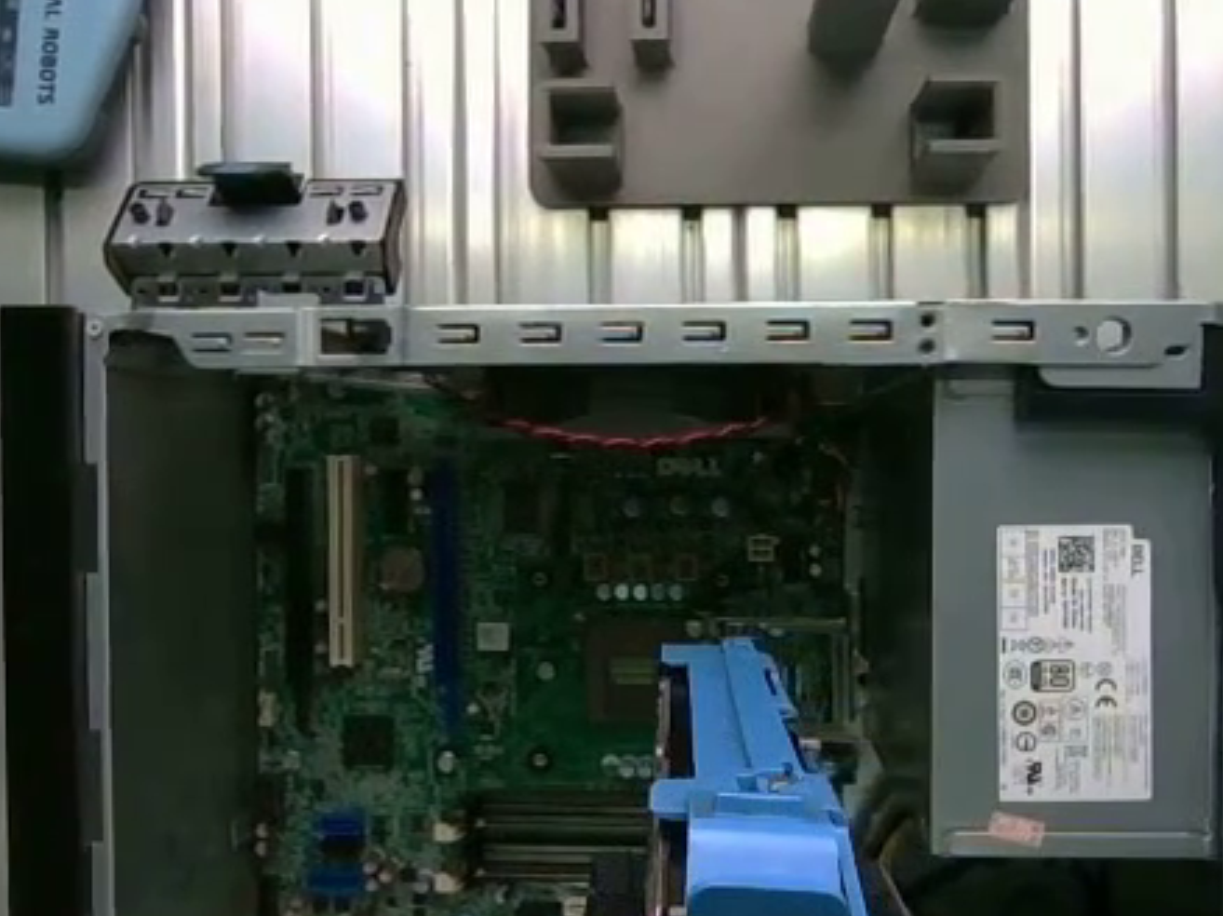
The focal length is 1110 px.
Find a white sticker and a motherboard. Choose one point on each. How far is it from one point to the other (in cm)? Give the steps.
White sticker: pixel (1076, 585), depth: about 30.8 cm
Motherboard: pixel (481, 579), depth: about 45.7 cm
Difference in the image plane: about 19.3 cm
Depth difference = 45.7 - 30.8 = 14.9 cm
Straight-line distance = sqrt(difference in the image plane^2 + depth difference^2) = sqrt(19.3^2 + 14.9^2) = 24.4 cm
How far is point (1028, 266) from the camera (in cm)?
46.5
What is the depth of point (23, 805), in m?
0.305
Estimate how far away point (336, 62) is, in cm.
47.5
